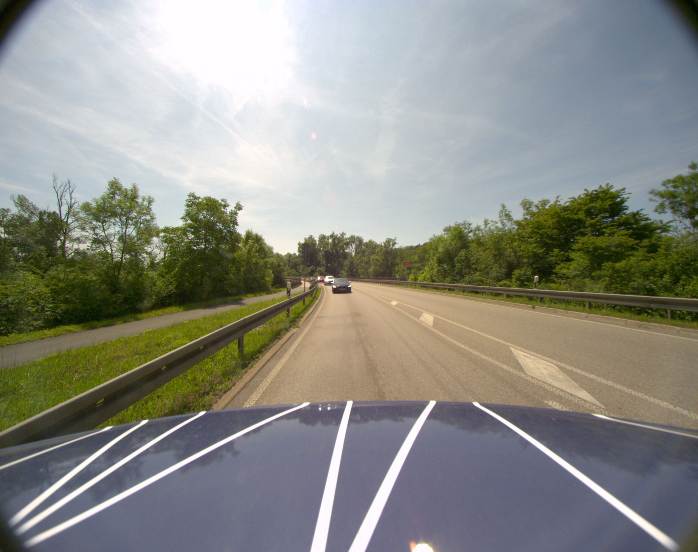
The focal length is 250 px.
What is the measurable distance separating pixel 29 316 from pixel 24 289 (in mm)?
941

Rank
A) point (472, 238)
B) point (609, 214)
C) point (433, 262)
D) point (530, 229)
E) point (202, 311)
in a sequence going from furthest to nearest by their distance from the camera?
point (433, 262) > point (472, 238) > point (530, 229) > point (609, 214) > point (202, 311)

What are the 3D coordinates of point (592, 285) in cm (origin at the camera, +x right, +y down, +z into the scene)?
(1073, 28, 1084)

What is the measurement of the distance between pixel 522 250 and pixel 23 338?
853 inches

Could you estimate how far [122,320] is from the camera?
9.93 metres

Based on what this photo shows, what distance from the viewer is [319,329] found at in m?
8.01

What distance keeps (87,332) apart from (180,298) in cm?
614

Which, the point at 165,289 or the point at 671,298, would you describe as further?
the point at 165,289

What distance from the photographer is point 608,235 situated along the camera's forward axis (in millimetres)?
12103

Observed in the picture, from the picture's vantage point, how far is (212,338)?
21.8 feet

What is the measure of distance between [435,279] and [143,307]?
22.5 meters

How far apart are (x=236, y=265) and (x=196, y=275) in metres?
2.53

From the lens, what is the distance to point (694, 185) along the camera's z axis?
74.9ft

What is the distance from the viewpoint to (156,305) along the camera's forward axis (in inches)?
504

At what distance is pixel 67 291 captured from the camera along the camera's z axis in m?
10.2

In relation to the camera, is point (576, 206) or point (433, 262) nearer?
point (576, 206)

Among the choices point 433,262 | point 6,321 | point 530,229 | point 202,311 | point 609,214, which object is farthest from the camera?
point 433,262

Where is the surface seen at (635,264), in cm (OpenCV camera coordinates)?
(1055, -52, 908)

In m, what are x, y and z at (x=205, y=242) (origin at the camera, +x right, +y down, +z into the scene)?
(-10.75, -2.69, 18.24)

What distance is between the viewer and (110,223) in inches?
433

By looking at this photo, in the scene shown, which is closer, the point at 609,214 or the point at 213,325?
the point at 213,325

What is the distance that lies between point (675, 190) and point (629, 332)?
3431 cm

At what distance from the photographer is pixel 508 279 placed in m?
15.8
